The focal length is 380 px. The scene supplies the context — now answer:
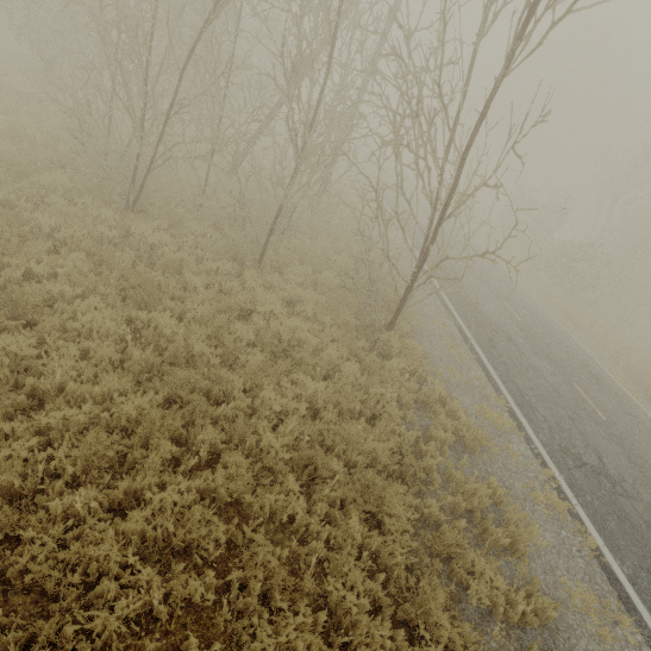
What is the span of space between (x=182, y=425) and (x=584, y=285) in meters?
23.9

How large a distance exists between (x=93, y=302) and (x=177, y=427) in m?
2.85

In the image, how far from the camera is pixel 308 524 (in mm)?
5465

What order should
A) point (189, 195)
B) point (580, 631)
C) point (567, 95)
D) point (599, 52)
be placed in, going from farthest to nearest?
1. point (567, 95)
2. point (599, 52)
3. point (189, 195)
4. point (580, 631)

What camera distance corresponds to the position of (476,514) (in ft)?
21.7

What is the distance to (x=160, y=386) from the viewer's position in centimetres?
611

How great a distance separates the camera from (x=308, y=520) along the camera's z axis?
5.42m

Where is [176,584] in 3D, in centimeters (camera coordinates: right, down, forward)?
(-160, 279, 420)

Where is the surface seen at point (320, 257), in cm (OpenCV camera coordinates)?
(-15, -214, 1187)

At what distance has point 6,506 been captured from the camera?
13.1 ft

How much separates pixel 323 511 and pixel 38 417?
3.93m

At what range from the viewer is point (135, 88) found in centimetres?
1620

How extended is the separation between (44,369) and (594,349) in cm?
2006

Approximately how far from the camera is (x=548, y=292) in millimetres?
21801

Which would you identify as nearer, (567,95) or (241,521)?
(241,521)

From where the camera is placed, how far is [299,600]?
472cm

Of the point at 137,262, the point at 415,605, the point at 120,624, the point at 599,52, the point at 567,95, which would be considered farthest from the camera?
the point at 567,95

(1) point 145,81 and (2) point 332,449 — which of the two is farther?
(1) point 145,81

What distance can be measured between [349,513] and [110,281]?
20.0 feet

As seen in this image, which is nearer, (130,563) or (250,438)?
(130,563)

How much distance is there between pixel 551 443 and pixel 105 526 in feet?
30.7
